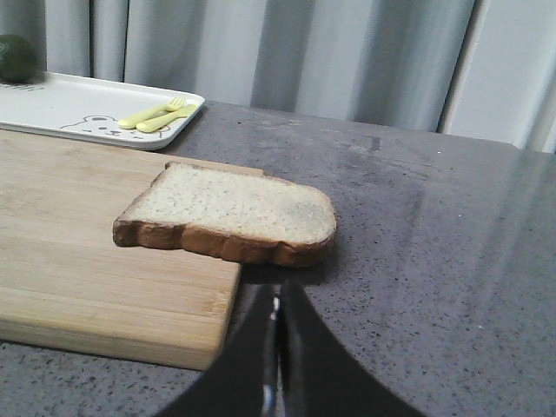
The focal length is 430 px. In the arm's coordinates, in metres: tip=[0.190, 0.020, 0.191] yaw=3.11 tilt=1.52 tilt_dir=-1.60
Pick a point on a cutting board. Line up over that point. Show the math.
Cutting board: pixel (80, 293)
Where the gripper would land: below the image
Offset right in the image ≈ -0.099 m
Offset up in the image ≈ 0.088 m
Image right, in the arm's axes = (cos(yaw), sin(yaw)) = (cos(3.11), sin(3.11)) = (-1.000, 0.032)
Image up, in the arm's axes = (-sin(yaw), cos(yaw)) = (-0.032, -1.000)
Move = offset right × image right + offset up × image up = -0.099 × (-1.000, 0.032) + 0.088 × (-0.032, -1.000) = (0.096, -0.091) m
Goal = tip + move = (0.190, 0.020) + (0.096, -0.091) = (0.286, -0.071) m
Distance to move = √(0.096² + (-0.091)²) = 0.132 m
Already lined up (within 0.02 m)? 0.132 ≥ 0.02, so no
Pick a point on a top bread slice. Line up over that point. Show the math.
Top bread slice: pixel (238, 217)
Where the gripper would land: below the image
Offset right in the image ≈ -0.025 m
Offset up in the image ≈ 0.161 m
Image right, in the arm's axes = (cos(yaw), sin(yaw)) = (cos(3.11), sin(3.11)) = (-1.000, 0.032)
Image up, in the arm's axes = (-sin(yaw), cos(yaw)) = (-0.032, -1.000)
Move = offset right × image right + offset up × image up = -0.025 × (-1.000, 0.032) + 0.161 × (-0.032, -1.000) = (0.020, -0.162) m
Goal = tip + move = (0.190, 0.020) + (0.020, -0.162) = (0.210, -0.142) m
Distance to move = √(0.020² + (-0.162)²) = 0.163 m
Already lined up (within 0.02 m)? 0.163 ≥ 0.02, so no
